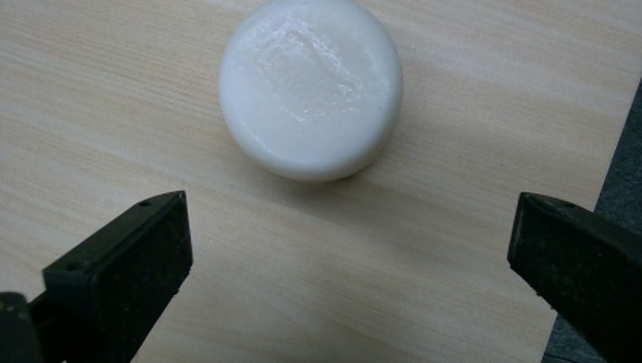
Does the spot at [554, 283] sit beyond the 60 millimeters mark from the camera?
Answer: yes
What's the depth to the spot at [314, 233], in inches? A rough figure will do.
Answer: 6 inches
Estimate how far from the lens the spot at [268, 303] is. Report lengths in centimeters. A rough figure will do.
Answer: 14 centimeters
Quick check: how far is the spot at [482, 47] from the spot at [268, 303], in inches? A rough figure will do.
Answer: 6 inches
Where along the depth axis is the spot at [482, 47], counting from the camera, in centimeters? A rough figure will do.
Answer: 14 centimeters
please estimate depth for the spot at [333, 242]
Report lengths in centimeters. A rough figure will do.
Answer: 14 centimeters
